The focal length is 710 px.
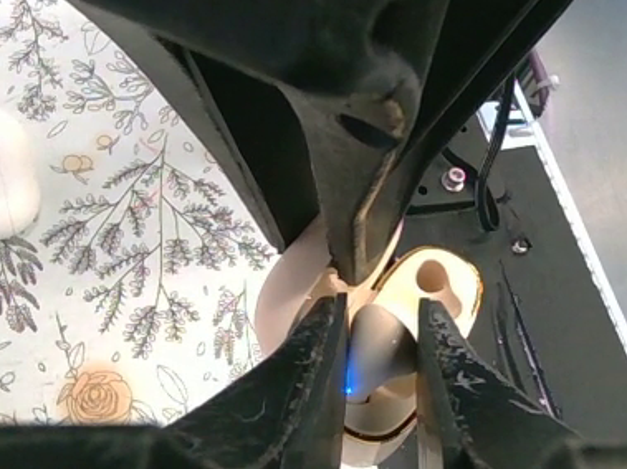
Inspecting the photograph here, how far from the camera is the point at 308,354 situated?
0.108m

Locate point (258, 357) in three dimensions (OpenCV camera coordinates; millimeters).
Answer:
(-25, 57, 338)

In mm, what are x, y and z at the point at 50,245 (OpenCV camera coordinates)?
(-120, 5, 342)

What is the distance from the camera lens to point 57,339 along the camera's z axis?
1.060ft

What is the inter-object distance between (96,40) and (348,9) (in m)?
0.391

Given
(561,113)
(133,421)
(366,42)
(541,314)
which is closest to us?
(366,42)

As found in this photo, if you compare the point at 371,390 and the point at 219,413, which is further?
the point at 371,390

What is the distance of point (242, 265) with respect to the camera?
0.360 meters

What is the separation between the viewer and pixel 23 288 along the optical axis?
13.01 inches

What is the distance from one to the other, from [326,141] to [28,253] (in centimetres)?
27.6

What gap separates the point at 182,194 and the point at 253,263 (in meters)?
0.052

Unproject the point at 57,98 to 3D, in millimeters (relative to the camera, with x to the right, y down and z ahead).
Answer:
(-131, -71, 381)

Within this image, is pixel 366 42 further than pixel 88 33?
No

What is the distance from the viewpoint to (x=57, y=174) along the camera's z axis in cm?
36.0

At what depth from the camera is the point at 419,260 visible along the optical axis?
0.553 feet

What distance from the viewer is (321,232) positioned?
0.151 m

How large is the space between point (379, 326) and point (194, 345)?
0.647ft

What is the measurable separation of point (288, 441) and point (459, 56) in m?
0.067

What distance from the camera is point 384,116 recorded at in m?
0.076

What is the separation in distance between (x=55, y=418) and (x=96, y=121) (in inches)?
6.02

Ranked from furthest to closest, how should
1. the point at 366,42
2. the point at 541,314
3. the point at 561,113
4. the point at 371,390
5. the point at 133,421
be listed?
1. the point at 561,113
2. the point at 541,314
3. the point at 133,421
4. the point at 371,390
5. the point at 366,42

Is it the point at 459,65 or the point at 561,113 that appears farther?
the point at 561,113

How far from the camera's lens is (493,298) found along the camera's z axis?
38.1cm
